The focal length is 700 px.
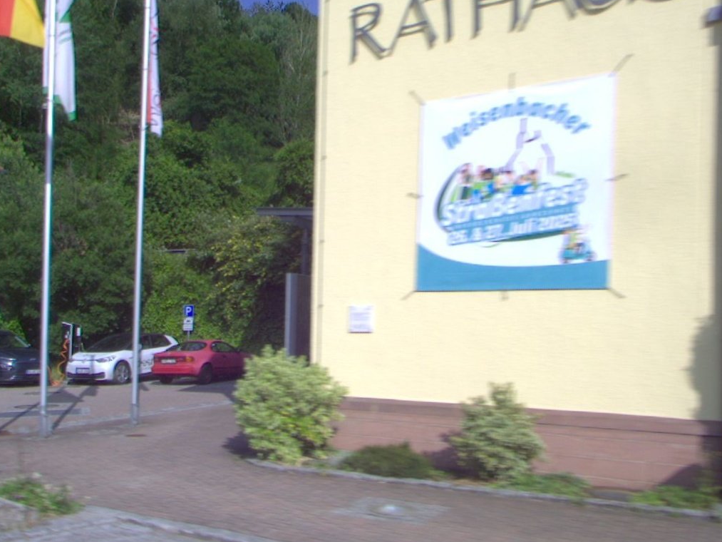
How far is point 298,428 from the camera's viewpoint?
24.7 ft

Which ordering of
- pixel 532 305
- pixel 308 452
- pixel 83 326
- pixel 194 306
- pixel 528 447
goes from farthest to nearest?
pixel 194 306
pixel 83 326
pixel 308 452
pixel 532 305
pixel 528 447

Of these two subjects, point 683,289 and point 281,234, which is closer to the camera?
point 683,289

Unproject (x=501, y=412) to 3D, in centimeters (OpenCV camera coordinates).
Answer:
(136, 133, 681)

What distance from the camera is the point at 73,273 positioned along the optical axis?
22832mm

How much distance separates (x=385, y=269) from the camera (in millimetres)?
7995

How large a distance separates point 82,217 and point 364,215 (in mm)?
18265

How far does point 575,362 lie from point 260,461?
3.54m

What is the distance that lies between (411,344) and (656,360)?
2.48 meters

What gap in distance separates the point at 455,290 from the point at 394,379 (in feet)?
3.86

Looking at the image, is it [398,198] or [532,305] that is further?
[398,198]

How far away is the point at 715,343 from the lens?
6373 millimetres

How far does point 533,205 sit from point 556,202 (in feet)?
0.75

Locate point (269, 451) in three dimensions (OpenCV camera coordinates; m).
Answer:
(-1.01, 1.90, 7.48)

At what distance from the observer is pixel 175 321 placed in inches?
1018

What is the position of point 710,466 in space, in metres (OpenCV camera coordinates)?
(3.00, 1.63, 6.08)

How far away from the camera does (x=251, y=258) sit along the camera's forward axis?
2410 centimetres

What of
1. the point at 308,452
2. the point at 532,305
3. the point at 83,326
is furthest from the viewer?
the point at 83,326

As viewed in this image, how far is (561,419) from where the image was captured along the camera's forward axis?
6854mm

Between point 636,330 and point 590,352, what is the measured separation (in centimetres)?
46

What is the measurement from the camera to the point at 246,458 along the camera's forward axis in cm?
812

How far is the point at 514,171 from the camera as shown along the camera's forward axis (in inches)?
290
